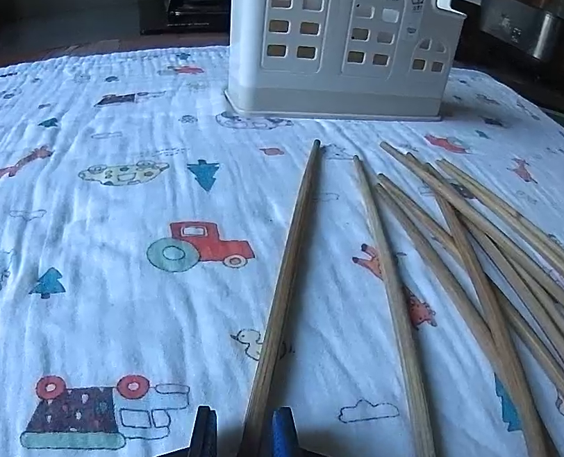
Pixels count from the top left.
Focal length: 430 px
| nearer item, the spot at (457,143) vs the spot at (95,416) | The spot at (95,416) |
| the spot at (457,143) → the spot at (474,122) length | 8.6 centimetres |
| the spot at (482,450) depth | 12.5 centimetres |
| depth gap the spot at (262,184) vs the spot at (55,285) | 7.6 centimetres |
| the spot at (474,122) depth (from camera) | 39.8 centimetres |
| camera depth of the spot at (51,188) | 21.7 centimetres |
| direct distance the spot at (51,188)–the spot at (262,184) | 12.0 centimetres |
